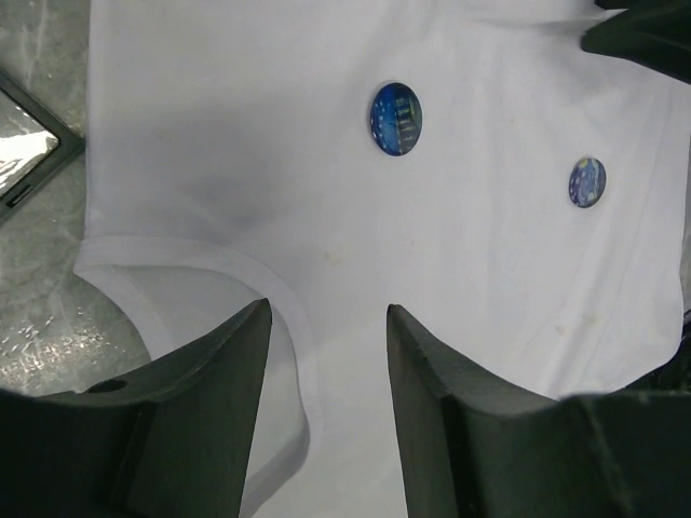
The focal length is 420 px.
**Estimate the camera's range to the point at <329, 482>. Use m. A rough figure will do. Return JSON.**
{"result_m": 0.30}

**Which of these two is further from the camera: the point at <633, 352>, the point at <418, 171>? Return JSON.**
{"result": "point at <633, 352>"}

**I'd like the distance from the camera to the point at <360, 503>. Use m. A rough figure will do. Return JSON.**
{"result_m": 0.32}

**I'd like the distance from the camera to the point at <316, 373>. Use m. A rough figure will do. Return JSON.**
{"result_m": 0.28}

